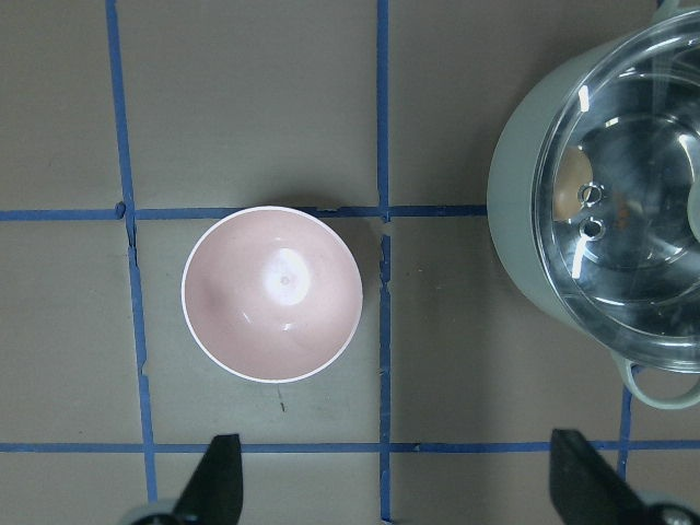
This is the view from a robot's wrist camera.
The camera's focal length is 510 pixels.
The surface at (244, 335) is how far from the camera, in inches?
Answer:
It's 18.2 in away.
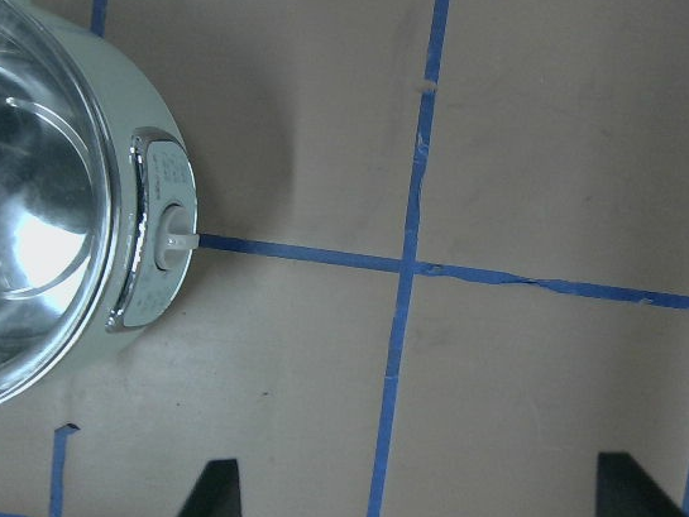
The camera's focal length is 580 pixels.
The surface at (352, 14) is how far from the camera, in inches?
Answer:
It's 16.4 in away.
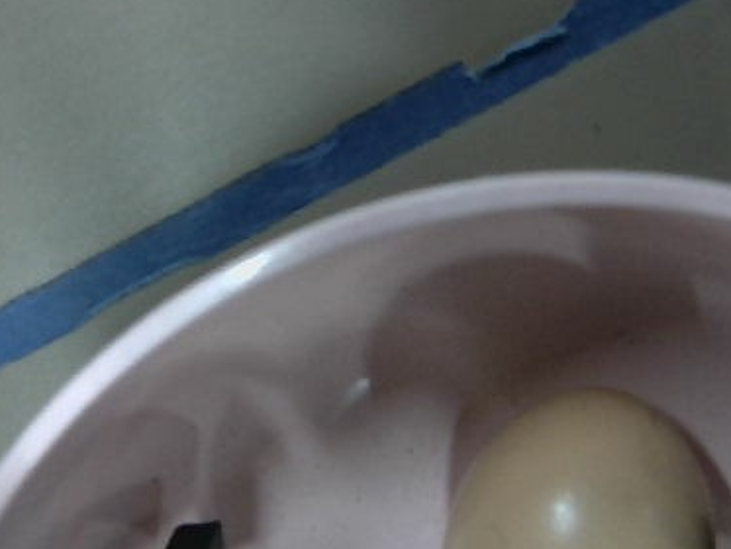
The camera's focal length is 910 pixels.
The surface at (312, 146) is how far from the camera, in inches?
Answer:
It's 6.2 in away.
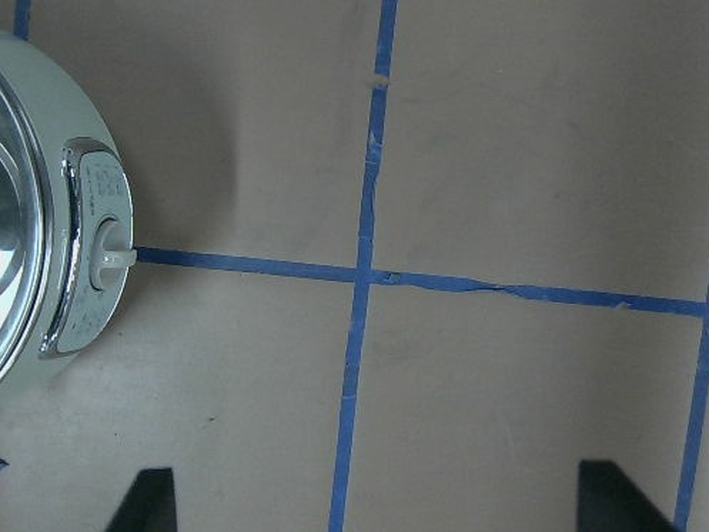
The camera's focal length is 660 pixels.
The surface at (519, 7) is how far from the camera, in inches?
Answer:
It's 16.9 in away.
